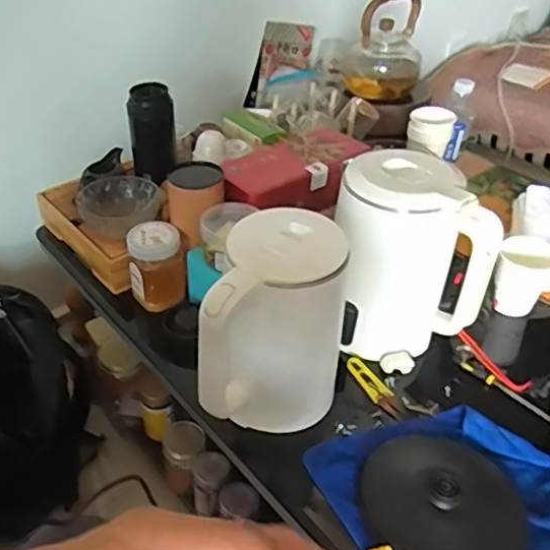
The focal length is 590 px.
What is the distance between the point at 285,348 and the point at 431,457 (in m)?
0.188

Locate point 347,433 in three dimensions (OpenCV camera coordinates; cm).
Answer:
(7.7, 17.7, 66.7)

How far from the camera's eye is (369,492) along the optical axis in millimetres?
590

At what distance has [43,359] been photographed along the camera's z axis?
81.2 centimetres

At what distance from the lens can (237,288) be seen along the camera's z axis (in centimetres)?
52.9

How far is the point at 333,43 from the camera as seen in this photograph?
142.1 cm

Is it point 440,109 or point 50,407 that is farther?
point 440,109

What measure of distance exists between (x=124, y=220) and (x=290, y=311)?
333 millimetres

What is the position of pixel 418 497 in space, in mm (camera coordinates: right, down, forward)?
(135, 217, 590)

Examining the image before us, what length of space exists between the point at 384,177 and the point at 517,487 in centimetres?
34.6

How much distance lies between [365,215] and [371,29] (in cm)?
54.5

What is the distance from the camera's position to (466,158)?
114.1 centimetres

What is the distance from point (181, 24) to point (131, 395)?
68.4 cm

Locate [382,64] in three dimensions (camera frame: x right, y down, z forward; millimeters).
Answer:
(183, -371, 1115)

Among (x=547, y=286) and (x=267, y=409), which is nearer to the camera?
(x=267, y=409)

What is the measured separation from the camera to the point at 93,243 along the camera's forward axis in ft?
2.693

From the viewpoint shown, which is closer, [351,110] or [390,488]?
[390,488]

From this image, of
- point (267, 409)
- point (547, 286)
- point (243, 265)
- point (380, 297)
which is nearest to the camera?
point (243, 265)

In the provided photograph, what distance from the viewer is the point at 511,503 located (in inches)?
23.98

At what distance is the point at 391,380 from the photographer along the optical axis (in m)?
0.734

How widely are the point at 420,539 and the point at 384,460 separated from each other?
81mm

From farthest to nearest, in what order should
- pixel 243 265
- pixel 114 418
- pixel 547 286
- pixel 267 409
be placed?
pixel 114 418
pixel 547 286
pixel 267 409
pixel 243 265

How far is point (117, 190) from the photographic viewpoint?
2.851 ft
